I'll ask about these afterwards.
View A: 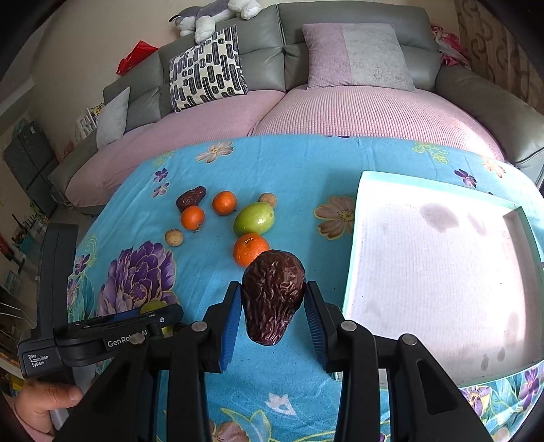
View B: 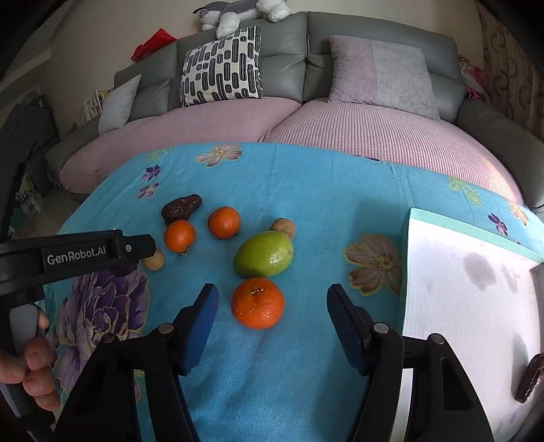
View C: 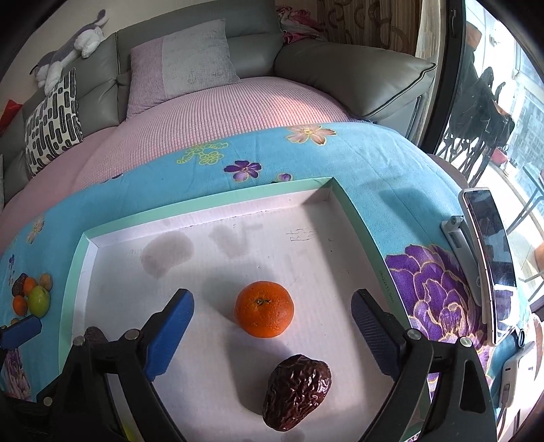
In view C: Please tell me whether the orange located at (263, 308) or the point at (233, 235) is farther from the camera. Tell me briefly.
That's the point at (233, 235).
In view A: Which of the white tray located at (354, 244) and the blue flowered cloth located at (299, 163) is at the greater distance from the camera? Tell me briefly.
The blue flowered cloth, I'd say.
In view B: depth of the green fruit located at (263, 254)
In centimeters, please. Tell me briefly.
Close to 16.6 cm.
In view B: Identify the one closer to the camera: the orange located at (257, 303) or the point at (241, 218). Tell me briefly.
The orange located at (257, 303), it seems.
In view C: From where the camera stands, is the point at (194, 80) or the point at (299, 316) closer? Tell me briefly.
The point at (299, 316) is closer.
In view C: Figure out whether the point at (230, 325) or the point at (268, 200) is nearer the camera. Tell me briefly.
The point at (230, 325).
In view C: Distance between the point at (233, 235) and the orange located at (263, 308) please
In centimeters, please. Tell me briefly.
It's about 9.1 cm.
